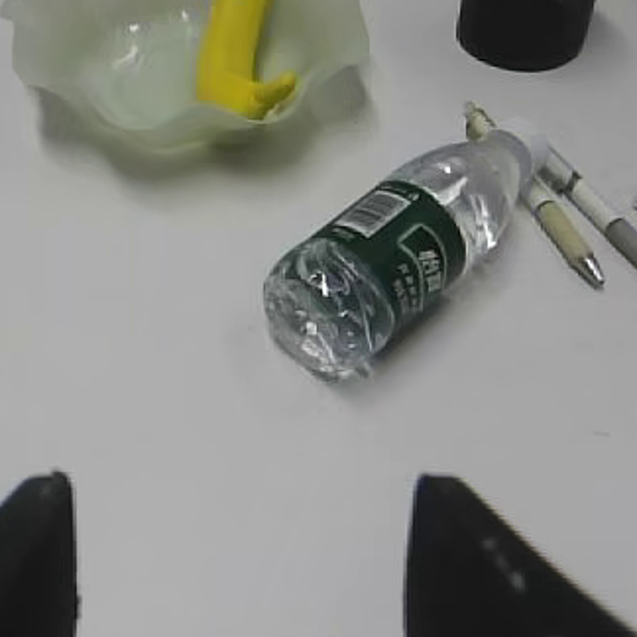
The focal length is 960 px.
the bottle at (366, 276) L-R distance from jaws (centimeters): right: 5.9
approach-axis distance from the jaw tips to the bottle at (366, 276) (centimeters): 28.3
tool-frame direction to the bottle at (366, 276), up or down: down
